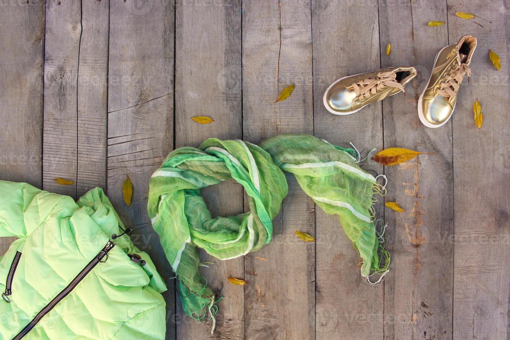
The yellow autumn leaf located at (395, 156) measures 4.1 centimetres across.
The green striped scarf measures 54.6 centimetres across.
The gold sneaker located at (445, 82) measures 7.4 centimetres across.
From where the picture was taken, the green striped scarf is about 85.1 centimetres away.
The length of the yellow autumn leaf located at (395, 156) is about 15.4 centimetres.
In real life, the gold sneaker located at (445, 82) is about 24.4 centimetres long.
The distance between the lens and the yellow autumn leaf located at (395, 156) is 91.5 centimetres.
